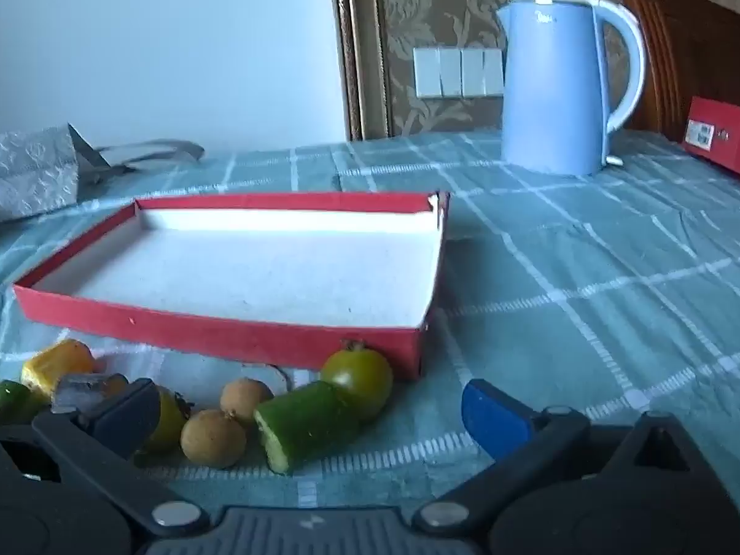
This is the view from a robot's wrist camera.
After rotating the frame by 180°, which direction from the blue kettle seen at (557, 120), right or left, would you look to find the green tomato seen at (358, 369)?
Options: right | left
right
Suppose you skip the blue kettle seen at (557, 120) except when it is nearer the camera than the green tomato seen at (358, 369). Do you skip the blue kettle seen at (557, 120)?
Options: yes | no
yes
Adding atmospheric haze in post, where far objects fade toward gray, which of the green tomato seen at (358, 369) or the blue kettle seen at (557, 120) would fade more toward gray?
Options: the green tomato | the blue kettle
the blue kettle
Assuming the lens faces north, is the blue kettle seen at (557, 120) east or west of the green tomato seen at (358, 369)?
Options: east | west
east
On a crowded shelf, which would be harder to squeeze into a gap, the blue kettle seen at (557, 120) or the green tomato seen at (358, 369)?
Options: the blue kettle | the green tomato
the blue kettle
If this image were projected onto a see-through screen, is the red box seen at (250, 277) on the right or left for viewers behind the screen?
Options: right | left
right
